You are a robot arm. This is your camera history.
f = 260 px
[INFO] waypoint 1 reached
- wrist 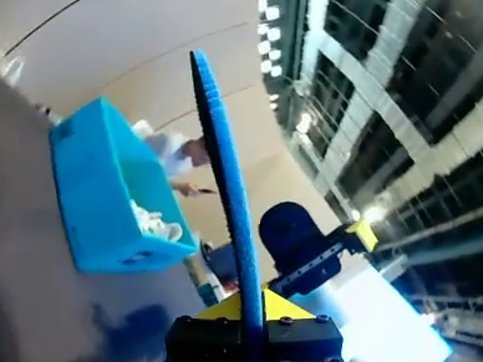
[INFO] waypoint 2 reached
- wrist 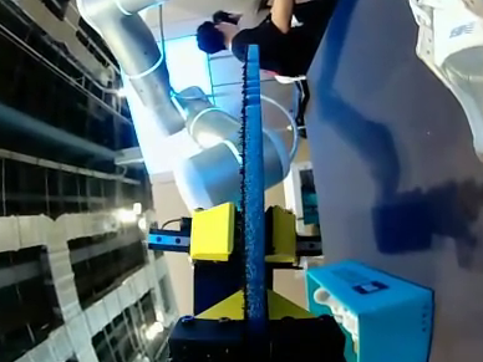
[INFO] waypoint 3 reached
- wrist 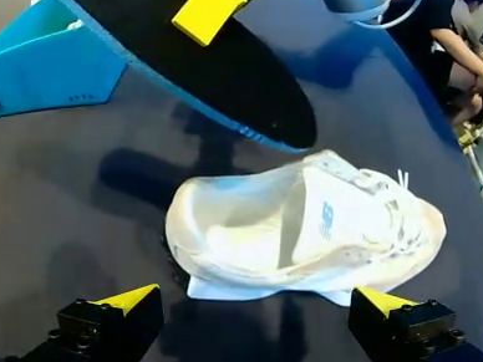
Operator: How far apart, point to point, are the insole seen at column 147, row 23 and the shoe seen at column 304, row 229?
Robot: 0.14 m
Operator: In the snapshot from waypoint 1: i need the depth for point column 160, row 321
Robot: 0.53 m
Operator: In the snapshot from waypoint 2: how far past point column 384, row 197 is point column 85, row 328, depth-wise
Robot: 3.64 m
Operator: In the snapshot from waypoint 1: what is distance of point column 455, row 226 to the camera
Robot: 4.09 m
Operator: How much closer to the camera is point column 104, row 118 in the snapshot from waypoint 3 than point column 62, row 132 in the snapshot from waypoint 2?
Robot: 4.01 m
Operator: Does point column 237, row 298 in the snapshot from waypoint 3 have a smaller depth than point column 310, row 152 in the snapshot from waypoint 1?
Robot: Yes
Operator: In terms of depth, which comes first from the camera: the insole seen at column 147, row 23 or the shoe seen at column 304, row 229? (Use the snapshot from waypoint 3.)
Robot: The insole
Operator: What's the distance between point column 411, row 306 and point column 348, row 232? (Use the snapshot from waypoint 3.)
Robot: 0.11 m
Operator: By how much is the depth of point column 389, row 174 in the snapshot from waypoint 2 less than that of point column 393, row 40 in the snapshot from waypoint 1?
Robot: 3.32 m
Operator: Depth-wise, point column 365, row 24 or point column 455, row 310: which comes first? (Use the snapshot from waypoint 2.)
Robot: Point column 455, row 310
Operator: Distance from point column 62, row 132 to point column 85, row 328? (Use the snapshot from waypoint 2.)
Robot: 4.01 m
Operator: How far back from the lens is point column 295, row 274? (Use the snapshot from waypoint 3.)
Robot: 0.17 m
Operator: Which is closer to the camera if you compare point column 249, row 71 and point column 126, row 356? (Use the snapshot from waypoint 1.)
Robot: Point column 126, row 356
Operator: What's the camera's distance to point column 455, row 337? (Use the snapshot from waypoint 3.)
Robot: 0.05 m
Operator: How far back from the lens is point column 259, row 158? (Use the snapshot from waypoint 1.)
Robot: 2.85 m
